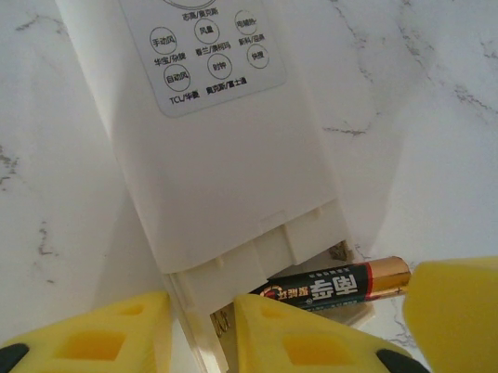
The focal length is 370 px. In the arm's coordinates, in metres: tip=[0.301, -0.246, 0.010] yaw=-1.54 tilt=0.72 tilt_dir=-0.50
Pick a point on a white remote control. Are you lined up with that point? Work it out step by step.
White remote control: at (220, 161)
Going straight down, the gripper lands at: (203, 310)
Gap right in the picture ≈ -0.003 m
Gap up in the picture ≈ 0.037 m
Picture right, in the arm's axes = (cos(yaw), sin(yaw)) = (cos(-1.54), sin(-1.54)) = (0.031, -1.000)
Picture up, in the arm's axes = (-sin(yaw), cos(yaw)) = (1.000, 0.031)
Move = gap right · picture right + gap up · picture up = -0.003 · (0.031, -1.000) + 0.037 · (1.000, 0.031) = (0.037, 0.004) m
New position = tip + move = (0.301, -0.246) + (0.037, 0.004) = (0.338, -0.242) m
Length of the move = √(0.037² + 0.004²) = 0.037 m
Lined up (within 0.02 m)? 0.037 ≥ 0.02, so no
